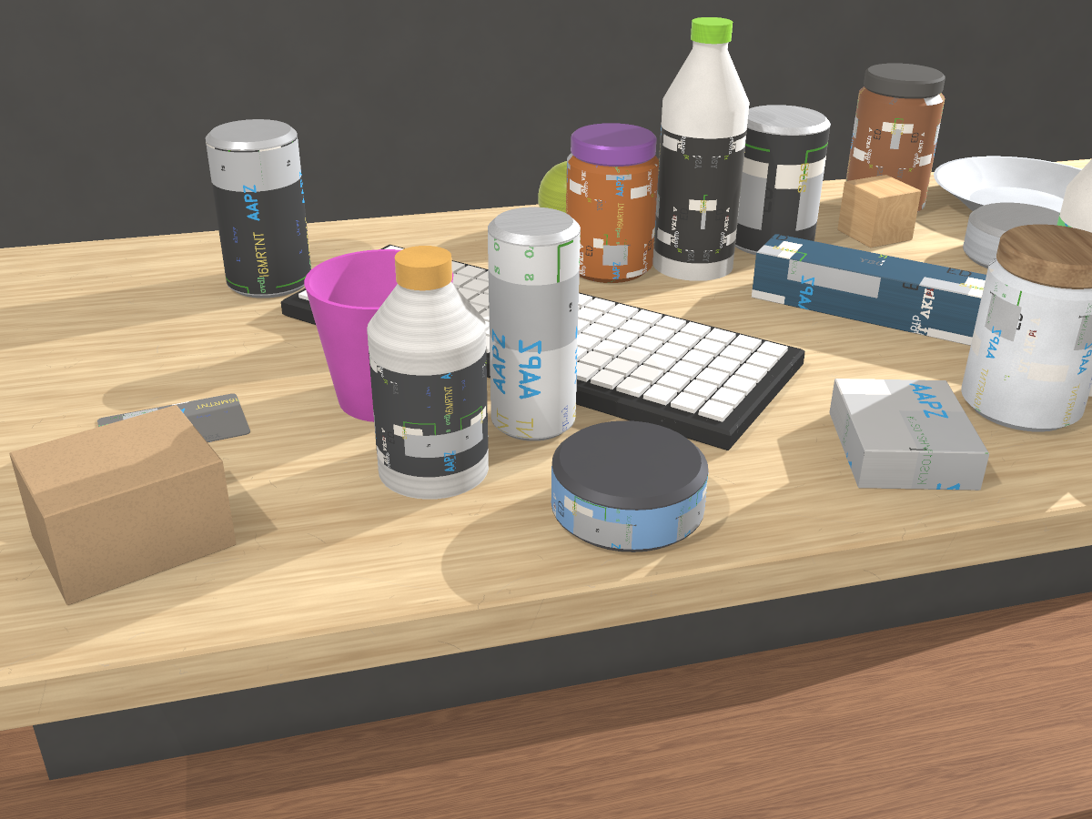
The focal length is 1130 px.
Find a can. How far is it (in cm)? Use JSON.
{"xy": [533, 321], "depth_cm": 64.5}
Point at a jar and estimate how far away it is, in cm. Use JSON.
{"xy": [897, 125], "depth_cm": 97.7}
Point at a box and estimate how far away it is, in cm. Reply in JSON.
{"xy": [906, 435], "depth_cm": 65.0}
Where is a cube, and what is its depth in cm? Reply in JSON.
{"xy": [878, 210], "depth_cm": 94.7}
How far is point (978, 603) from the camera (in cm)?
175.6
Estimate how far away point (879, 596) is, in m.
1.690
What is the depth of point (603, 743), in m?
1.527
